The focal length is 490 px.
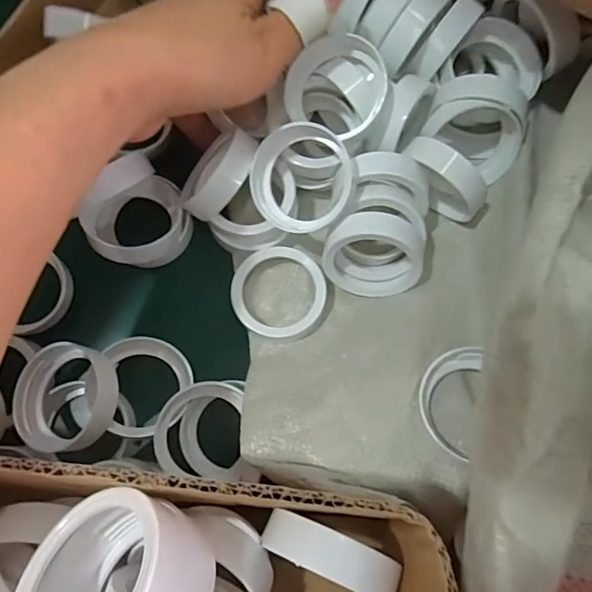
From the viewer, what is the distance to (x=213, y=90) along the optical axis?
0.214 m

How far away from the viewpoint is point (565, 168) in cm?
19.4

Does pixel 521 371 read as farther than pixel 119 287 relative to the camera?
No

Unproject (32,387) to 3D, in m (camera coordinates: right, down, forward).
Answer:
(-0.139, 0.049, 0.260)

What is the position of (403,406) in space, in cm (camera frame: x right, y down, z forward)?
(5.1, 5.2, 22.6)

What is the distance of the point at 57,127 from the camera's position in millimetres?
159

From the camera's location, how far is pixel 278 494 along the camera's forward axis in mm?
190

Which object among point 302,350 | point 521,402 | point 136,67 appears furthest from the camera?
point 302,350

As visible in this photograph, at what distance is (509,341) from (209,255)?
0.626 ft

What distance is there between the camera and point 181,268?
302 mm

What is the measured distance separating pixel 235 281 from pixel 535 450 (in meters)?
0.177

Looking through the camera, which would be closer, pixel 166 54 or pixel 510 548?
pixel 510 548

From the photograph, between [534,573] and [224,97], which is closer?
[534,573]

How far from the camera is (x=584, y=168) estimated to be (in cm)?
19.3

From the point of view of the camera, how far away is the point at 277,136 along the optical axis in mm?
253

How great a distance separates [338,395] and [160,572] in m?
0.117

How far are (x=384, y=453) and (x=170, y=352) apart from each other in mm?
132

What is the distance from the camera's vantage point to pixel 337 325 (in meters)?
0.279

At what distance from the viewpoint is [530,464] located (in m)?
0.148

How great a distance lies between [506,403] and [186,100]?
0.566 feet

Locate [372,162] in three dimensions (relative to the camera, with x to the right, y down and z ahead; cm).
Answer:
(4.0, -7.0, 25.7)

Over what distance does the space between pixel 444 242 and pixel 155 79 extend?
18.2 cm

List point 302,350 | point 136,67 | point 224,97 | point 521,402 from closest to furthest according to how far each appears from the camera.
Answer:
point 521,402 < point 136,67 < point 224,97 < point 302,350
